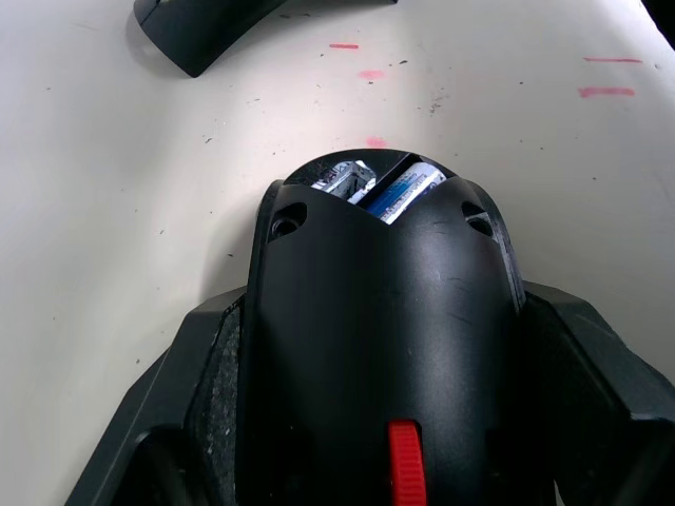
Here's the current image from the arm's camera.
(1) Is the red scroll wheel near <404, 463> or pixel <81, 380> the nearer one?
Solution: The red scroll wheel near <404, 463>.
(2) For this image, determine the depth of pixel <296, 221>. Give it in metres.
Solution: 0.096 metres.
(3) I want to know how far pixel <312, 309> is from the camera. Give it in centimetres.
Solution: 7.9 centimetres.
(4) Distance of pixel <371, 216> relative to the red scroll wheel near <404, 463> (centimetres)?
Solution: 4.8 centimetres.
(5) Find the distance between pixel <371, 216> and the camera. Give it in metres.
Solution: 0.090 metres.
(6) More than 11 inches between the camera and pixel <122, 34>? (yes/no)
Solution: No.
